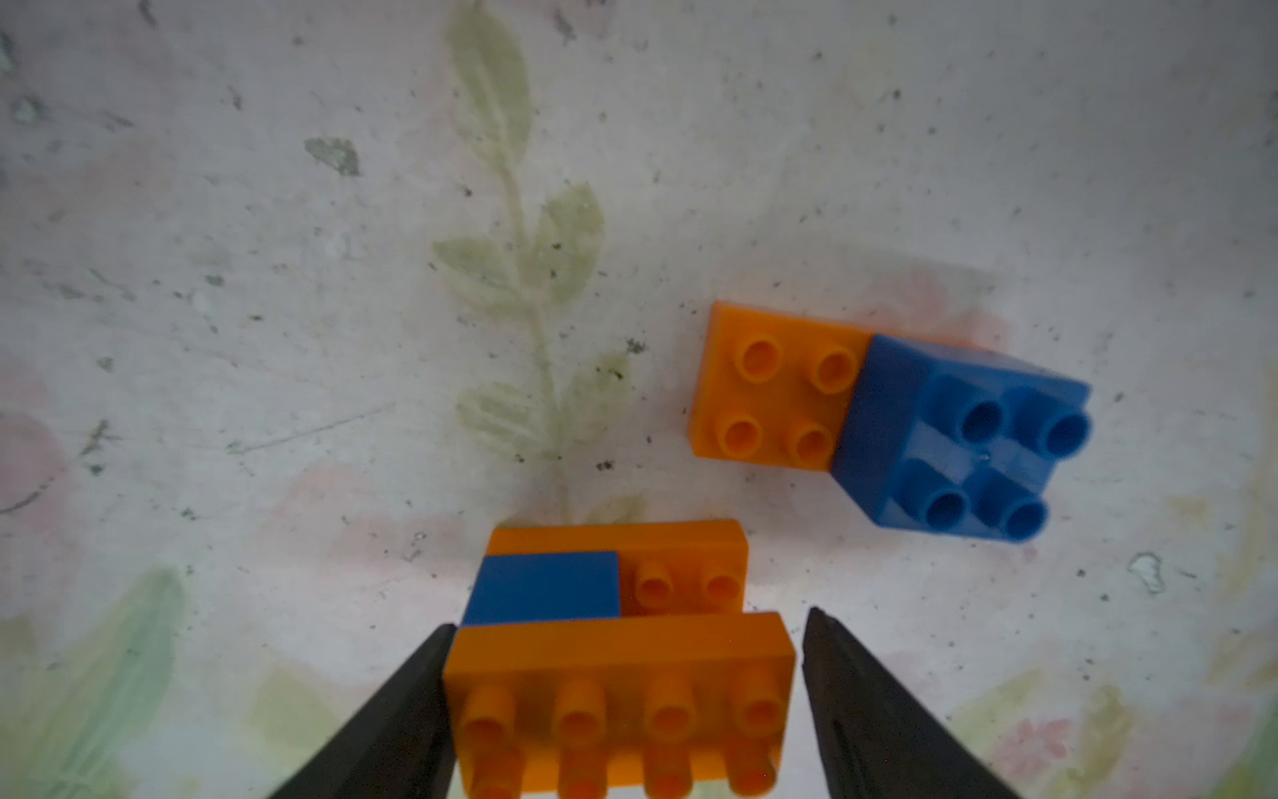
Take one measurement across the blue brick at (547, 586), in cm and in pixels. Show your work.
Real size ~ 3.1 cm
Endpoints: (472, 591), (619, 583)
Apparent size = sqrt((619 - 472)**2 + (591 - 583)**2) = 147 px
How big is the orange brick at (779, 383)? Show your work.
Real size ~ 3.1 cm
Endpoints: (766, 464), (792, 315)
Apparent size = sqrt((792 - 766)**2 + (464 - 315)**2) = 151 px
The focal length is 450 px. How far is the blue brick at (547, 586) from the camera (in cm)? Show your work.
Distance = focal length * real size / apparent size = 450 * 3.1 / 147 = 9.5 cm
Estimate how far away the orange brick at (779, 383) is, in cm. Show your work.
Distance = focal length * real size / apparent size = 450 * 3.1 / 151 = 9.2 cm
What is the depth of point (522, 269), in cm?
9.4
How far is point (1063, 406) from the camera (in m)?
0.075
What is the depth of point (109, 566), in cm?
11.0
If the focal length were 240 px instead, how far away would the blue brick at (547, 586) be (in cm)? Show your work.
Distance = focal length * real size / apparent size = 240 * 3.1 / 147 = 5.1 cm
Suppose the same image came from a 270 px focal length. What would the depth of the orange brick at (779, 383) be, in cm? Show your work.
Distance = focal length * real size / apparent size = 270 * 3.1 / 151 = 5.5 cm
